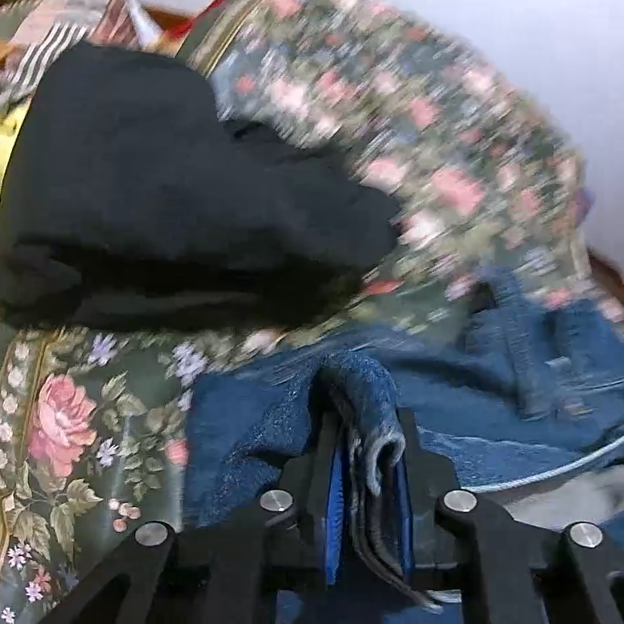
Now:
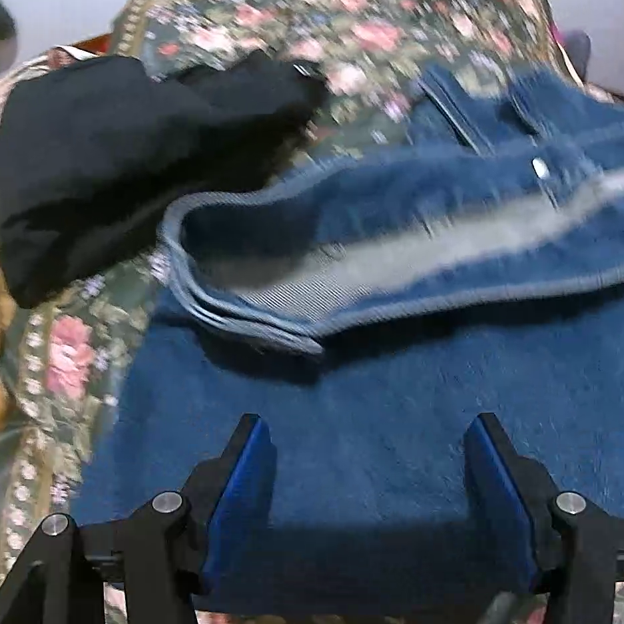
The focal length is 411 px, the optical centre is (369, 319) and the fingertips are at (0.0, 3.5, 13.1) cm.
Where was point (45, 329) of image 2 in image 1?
[32, 372]
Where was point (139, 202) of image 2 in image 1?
[185, 288]
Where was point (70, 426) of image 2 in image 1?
[50, 502]
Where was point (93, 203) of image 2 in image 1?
[131, 266]
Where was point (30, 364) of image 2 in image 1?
[6, 404]
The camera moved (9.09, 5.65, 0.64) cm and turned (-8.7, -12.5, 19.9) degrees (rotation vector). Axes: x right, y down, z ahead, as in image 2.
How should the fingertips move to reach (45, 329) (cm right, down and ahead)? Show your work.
In image 1: (32, 372)
Lens distortion: too large to triangulate
Estimated depth ≈ 23.0 cm
Right of the camera ≈ -23.7 cm
Down from the camera ≈ 0.7 cm
Offset = (right, down, depth) - fingertips = (-23.7, 0.7, 23.0) - (0.0, 3.5, 13.1) = (-23.7, -2.8, 9.9) cm
Between the fingers? no
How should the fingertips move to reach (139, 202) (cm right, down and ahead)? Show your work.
In image 1: (185, 288)
Lens distortion: too large to triangulate
Estimated depth ≈ 24.1 cm
Right of the camera ≈ -15.8 cm
Down from the camera ≈ -8.1 cm
Offset = (right, down, depth) - fingertips = (-15.8, -8.1, 24.1) - (0.0, 3.5, 13.1) = (-15.8, -11.6, 11.0) cm
Between the fingers? no
